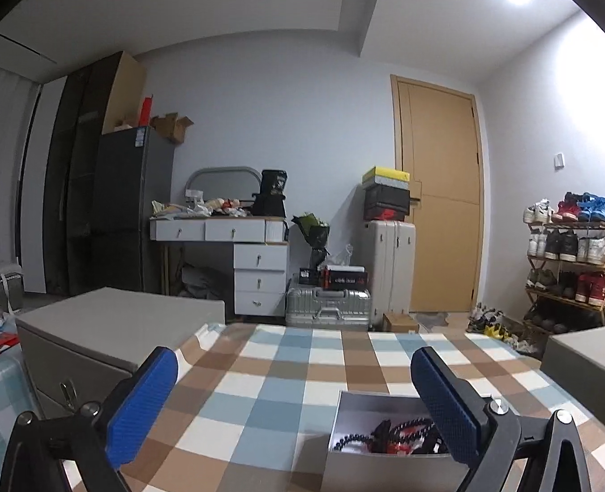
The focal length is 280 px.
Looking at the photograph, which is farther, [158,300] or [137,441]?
[158,300]

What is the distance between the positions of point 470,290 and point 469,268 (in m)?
0.21

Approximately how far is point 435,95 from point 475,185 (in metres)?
0.91

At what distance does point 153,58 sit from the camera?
204.7 centimetres

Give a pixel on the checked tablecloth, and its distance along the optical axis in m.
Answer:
(284, 369), 0.415 m

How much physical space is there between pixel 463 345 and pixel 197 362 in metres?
0.54

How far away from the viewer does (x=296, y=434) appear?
25.6cm

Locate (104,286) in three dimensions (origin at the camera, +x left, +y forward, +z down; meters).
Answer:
(1.510, 1.689, 0.273)

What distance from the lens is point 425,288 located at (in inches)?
85.87

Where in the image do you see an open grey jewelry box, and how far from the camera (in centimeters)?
(383,474), 15.3 centimeters

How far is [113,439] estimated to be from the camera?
4.6 cm

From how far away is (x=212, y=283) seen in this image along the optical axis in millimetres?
1885

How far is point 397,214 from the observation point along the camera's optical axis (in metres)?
1.76

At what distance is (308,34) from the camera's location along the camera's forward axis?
2044 millimetres

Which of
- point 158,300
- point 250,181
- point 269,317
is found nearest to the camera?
point 158,300

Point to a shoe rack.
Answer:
[571, 261]

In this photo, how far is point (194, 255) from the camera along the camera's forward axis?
2113mm

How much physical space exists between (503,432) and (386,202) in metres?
1.81

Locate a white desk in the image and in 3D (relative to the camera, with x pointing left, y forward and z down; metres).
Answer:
(257, 257), at (0.277, 1.697, 0.070)

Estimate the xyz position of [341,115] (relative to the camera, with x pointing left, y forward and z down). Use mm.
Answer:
(-321, 2092, -1086)

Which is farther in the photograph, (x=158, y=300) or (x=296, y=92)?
(x=296, y=92)
